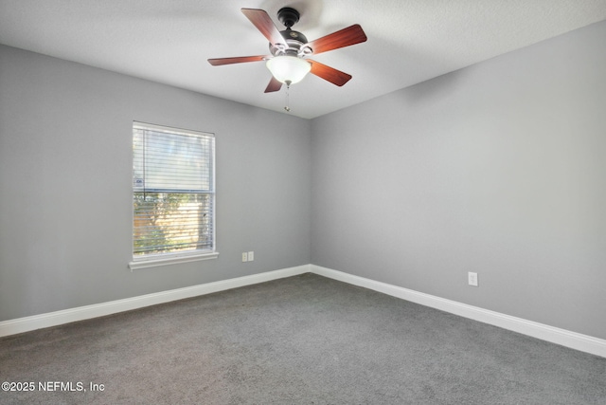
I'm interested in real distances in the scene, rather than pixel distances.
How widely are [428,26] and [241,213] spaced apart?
291cm

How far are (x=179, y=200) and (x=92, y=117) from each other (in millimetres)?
1174

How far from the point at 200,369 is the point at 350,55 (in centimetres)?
280

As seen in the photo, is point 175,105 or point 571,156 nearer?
point 571,156

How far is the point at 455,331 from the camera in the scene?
2.59m

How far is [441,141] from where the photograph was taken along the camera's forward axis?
3.14 meters

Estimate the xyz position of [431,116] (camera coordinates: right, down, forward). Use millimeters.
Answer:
(1410, -947, 3232)

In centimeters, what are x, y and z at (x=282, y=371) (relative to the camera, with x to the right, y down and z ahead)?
(-14, 113, 198)

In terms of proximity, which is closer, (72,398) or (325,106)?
(72,398)

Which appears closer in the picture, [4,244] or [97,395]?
[97,395]

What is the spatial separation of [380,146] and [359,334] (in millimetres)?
2274

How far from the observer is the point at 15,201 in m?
2.54

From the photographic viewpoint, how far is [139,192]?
10.4 feet

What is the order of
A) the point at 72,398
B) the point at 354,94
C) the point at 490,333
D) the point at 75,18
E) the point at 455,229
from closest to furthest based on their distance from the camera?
1. the point at 72,398
2. the point at 75,18
3. the point at 490,333
4. the point at 455,229
5. the point at 354,94

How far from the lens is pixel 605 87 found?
218 centimetres

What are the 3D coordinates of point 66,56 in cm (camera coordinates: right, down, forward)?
(-216, -133, 269)

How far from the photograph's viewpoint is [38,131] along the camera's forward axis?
2633mm

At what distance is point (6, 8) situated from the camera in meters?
2.04

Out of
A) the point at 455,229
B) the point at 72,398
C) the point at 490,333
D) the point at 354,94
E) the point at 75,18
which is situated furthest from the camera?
the point at 354,94

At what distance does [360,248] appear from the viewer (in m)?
3.99

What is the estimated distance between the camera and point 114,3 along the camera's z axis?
6.55 feet

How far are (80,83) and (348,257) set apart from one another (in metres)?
3.62

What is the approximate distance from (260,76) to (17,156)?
7.52 ft
